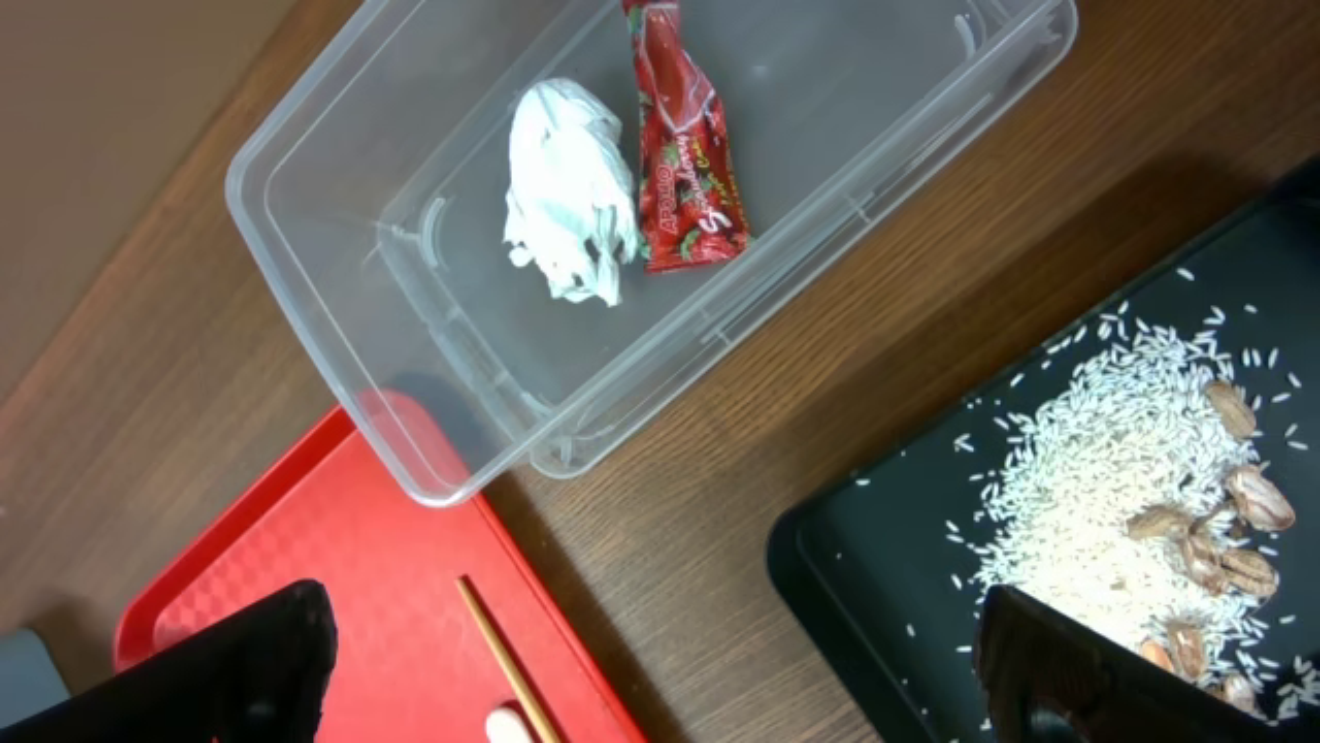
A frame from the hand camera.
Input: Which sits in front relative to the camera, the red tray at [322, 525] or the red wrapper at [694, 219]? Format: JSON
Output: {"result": "red wrapper"}
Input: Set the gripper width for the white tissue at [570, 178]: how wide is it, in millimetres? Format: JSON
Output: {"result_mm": 61}
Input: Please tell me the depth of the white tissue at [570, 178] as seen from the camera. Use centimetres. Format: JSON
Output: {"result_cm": 31.8}
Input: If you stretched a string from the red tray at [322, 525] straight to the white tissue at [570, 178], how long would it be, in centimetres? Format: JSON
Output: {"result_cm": 25.3}
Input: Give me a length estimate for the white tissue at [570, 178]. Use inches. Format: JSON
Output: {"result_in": 3.9}
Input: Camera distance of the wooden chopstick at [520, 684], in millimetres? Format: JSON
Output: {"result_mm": 353}
